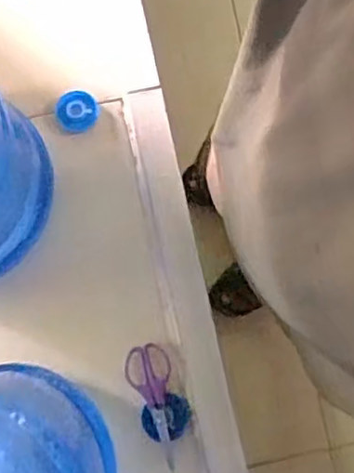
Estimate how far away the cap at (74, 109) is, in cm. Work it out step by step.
Edge pixels: (54, 111), (99, 111)
True span ~ 6.2 cm
Apparent span = 99 - 54 = 45 px
Focal length ~ 620 px
Distance = focal length * true span / apparent span = 620 * 6.2 / 45 = 85.4 cm
